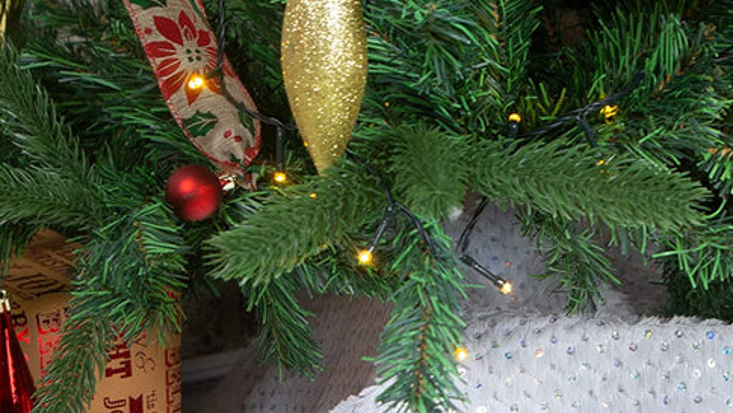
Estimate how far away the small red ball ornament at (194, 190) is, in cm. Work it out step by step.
Opposite edges: (193, 165), (193, 223)
True span ≈ 3.3 cm
Span in pixels = 223 - 165 = 58 px
Focal length ≈ 1120 px
Depth = focal length * true span / span in pixels = 1120 * 3.3 / 58 = 63.7 cm
